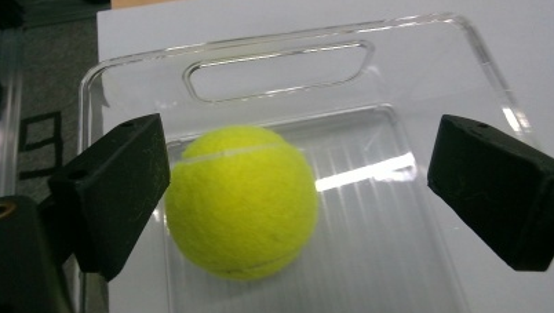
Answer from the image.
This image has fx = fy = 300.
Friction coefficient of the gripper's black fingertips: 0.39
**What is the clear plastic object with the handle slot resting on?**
It is resting on a white surface.

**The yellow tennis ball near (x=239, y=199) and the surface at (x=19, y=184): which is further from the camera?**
surface at (x=19, y=184)

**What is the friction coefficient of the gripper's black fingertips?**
The friction coefficient of the black fingertips is 0.39.

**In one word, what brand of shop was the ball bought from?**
Unknown

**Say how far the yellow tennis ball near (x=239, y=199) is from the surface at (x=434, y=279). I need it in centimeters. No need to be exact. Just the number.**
12

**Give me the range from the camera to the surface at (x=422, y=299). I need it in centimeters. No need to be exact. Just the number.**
16

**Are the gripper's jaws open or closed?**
Open, not gripping anything

